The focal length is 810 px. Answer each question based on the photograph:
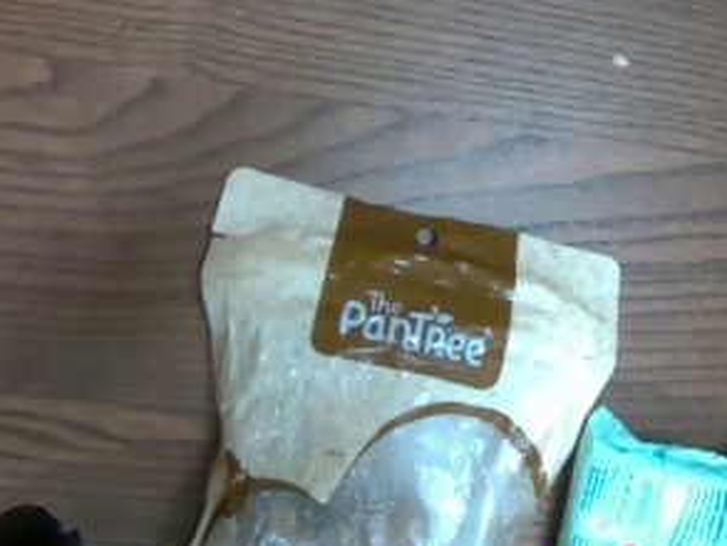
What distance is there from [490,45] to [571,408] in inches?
5.72

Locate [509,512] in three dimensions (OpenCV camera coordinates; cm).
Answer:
(5.5, 8.9, 29.4)

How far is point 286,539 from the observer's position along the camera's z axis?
27.8 cm

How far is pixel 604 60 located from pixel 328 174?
121 millimetres

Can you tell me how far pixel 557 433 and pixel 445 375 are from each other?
5.1 cm

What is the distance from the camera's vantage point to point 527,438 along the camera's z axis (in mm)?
295

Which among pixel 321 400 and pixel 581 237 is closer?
pixel 321 400

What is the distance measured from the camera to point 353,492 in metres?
0.280

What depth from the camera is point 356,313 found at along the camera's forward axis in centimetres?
28.6

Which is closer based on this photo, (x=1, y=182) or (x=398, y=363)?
(x=398, y=363)

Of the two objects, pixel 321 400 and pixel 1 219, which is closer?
pixel 321 400

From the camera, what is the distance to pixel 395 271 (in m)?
0.294

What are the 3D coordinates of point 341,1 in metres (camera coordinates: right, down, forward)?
(-0.008, -0.105, 0.314)

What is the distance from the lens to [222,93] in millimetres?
311

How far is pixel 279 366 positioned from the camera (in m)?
0.280

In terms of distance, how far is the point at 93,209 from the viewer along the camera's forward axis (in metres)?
0.309

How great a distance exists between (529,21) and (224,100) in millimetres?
124

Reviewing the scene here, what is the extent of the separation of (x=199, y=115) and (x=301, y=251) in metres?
0.066

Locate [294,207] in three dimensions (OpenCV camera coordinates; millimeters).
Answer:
(-25, -25, 307)

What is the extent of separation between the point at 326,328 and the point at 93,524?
0.117 metres

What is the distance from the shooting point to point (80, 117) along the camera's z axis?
309 mm
